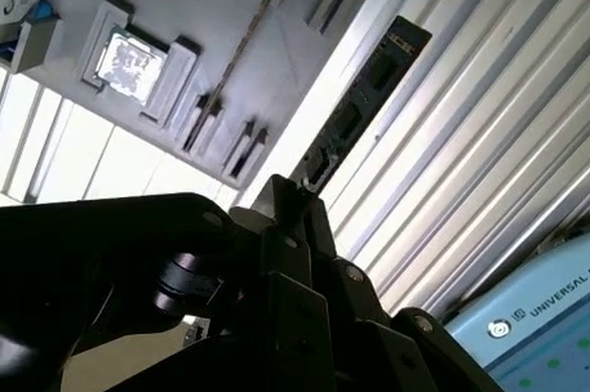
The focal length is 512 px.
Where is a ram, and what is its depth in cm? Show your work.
Pixel: (360, 95)
Endpoints: (308, 177), (415, 25)
Span in pixels = sqrt((415 - 308)^2 + (177 - 25)^2) = 186 px
True span: about 5.2 cm
Distance from the camera = focal length * true span / span in pixels = 512 * 5.2 / 186 = 14.3 cm
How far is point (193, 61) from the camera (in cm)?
31.8
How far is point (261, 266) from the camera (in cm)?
10.3
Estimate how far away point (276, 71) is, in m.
0.329
